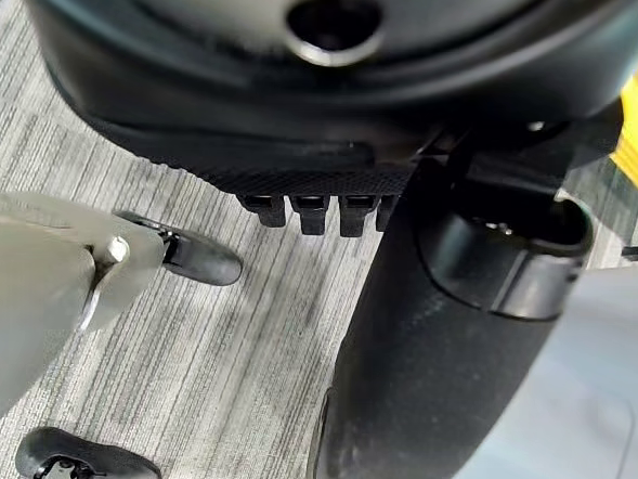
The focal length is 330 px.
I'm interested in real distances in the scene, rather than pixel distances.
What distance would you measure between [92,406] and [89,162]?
14.31 inches

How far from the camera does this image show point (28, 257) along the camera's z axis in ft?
0.55

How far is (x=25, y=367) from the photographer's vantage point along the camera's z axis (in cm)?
16.2

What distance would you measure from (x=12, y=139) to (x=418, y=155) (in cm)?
63.2

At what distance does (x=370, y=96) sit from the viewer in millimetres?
52

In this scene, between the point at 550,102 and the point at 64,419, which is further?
the point at 64,419

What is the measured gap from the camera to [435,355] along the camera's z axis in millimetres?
72

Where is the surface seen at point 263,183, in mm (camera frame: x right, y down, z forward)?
(-17, -17, 103)

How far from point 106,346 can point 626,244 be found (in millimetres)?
1318

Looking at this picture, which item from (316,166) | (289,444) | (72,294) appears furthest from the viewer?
(289,444)

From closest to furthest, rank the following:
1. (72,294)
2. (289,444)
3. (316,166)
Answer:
(316,166) → (72,294) → (289,444)

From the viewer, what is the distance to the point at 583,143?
2.31 inches

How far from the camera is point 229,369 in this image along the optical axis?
54.5cm

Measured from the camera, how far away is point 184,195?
523 millimetres

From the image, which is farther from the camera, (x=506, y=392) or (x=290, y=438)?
(x=290, y=438)

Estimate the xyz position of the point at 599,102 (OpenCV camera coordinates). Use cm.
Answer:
(4.5, -2.2, 5.1)

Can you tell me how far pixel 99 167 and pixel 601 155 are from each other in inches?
23.18

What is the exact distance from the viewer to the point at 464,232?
0.202 ft

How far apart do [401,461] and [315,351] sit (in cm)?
51.6

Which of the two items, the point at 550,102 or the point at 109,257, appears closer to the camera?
the point at 550,102

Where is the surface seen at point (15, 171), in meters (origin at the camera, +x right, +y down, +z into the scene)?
(-0.426, -0.094, 0.491)

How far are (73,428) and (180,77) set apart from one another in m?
0.64

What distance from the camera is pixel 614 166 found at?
868mm
